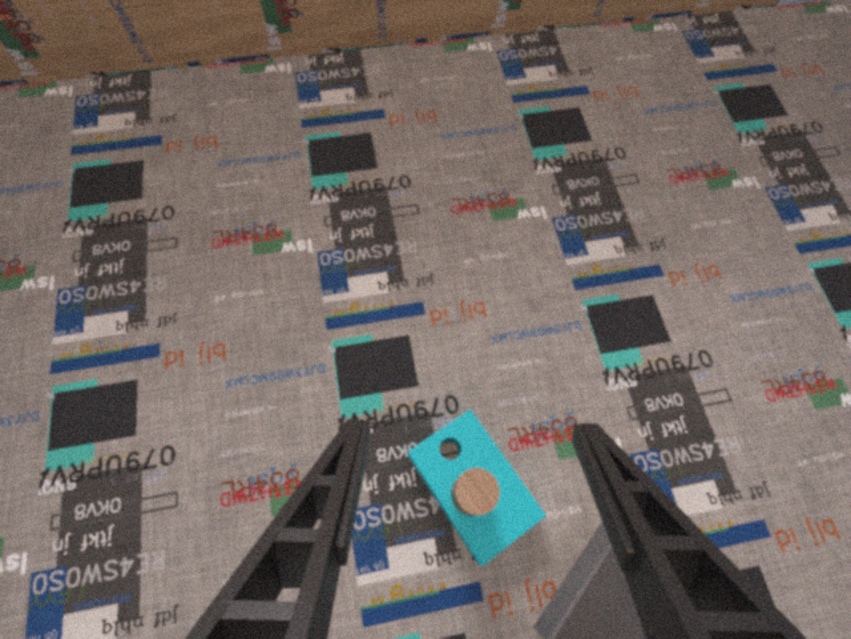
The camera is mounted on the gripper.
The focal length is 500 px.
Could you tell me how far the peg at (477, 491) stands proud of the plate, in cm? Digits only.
3
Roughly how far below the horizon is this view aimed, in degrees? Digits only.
68
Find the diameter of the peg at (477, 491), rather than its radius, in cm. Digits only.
2
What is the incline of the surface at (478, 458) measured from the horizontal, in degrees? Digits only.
0
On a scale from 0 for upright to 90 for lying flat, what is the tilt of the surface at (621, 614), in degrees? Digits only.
90
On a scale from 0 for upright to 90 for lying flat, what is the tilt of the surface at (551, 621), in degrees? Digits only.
1
